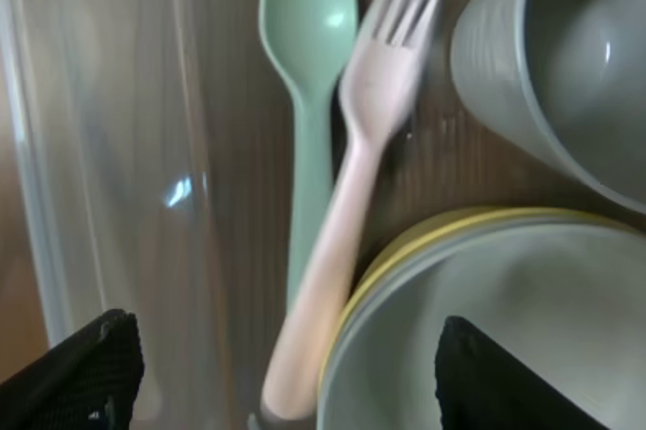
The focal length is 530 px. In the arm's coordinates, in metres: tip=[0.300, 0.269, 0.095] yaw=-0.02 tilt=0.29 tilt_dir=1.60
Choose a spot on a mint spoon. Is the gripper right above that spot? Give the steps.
Mint spoon: pixel (309, 7)
Where the gripper would land: (286, 220)
Offset right in the image: about 0.007 m
Offset up in the image: about 0.075 m
Image right, in the arm's axes = (cos(yaw), sin(yaw)) = (cos(-0.02), sin(-0.02)) = (1.000, -0.020)
Image up, in the arm's axes = (-sin(yaw), cos(yaw)) = (0.020, 1.000)
Move = offset right * image right + offset up * image up = 0.007 * (1.000, -0.020) + 0.075 * (0.020, 1.000) = (0.009, 0.075) m
Target = tip + move = (0.300, 0.269) + (0.009, 0.075) = (0.309, 0.344) m
Length of the move = sqrt(0.009^2 + 0.075^2) = 0.076 m
Lined up (within 0.02 m)? 0.076 >= 0.02, so no
